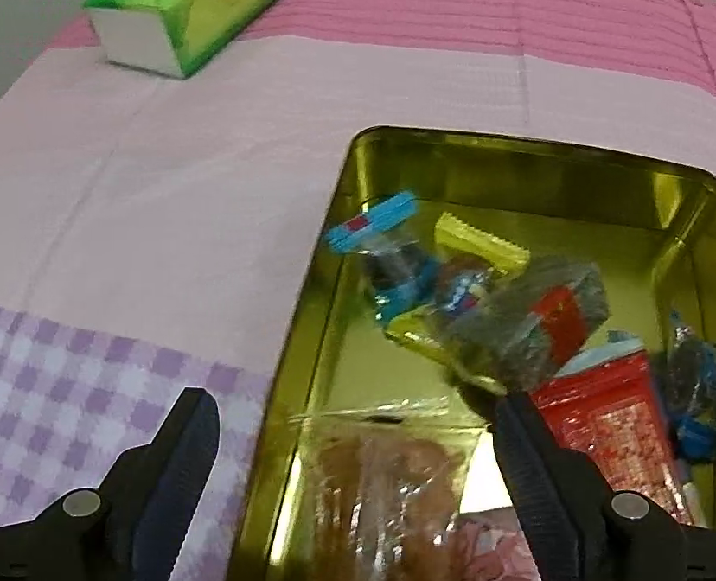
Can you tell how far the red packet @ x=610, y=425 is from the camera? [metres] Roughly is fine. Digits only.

0.17

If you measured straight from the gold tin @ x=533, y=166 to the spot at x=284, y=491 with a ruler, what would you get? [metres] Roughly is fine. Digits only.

0.17

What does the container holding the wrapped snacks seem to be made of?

It seems to be made of shiny, gold-coloured metal.

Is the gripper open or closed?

The gripper is open, with a wide gap between its two black fingers.

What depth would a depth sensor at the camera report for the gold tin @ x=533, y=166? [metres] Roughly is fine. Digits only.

0.22

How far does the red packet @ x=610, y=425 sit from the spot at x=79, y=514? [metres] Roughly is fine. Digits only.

0.16

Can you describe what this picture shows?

A gripper with two black fingers is held over a shiny gold tray of wrapped sweets and snack packets, which sits on pink and purple-checked fabric with part of a green and white box at the top left.

